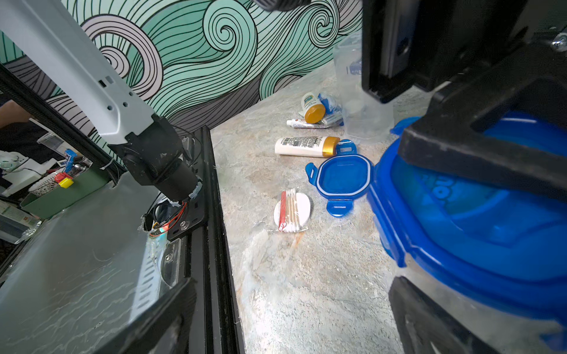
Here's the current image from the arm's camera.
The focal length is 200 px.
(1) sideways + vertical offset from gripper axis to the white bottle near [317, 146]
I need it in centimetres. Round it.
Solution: It's 5 centimetres to the right and 2 centimetres down.
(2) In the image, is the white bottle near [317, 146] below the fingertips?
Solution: No.
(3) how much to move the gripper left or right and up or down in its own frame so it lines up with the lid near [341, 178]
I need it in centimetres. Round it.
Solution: Aligning the claw with the lid near [341, 178] in the end effector's frame takes 8 centimetres to the right and 5 centimetres down.
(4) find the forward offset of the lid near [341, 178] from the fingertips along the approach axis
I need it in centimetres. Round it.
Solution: 20 centimetres from the fingertips.
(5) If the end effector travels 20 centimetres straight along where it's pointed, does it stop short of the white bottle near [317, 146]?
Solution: yes
